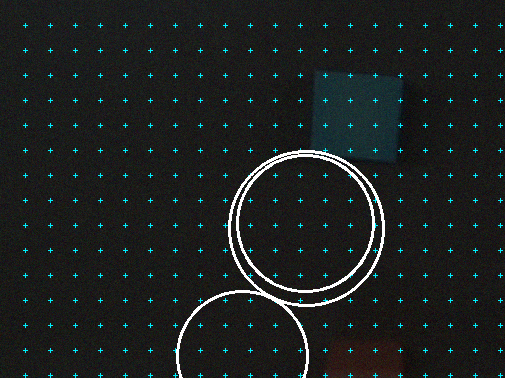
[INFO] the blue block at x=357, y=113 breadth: 0.07 meters
